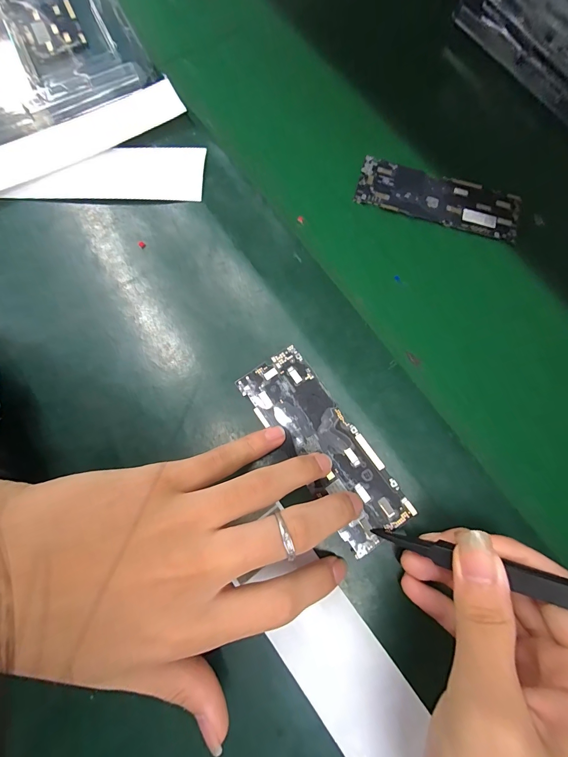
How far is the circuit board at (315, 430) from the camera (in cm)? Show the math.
Edge pixels: (256, 367), (378, 542)
Real size ~ 12.9 cm
Size in the image = sqrt((378 - 256)**2 + (542 - 367)**2) = 213 px
Focal length ~ 330 px
Distance from the camera = focal length * real size / size in the image = 330 * 12.9 / 213 = 20.0 cm
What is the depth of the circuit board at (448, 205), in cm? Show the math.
Edge pixels: (358, 178), (519, 220)
Real size ~ 12.8 cm
Size in the image = sqrt((519 - 358)**2 + (220 - 178)**2) = 166 px
Distance from the camera = focal length * real size / size in the image = 330 * 12.8 / 166 = 25.4 cm
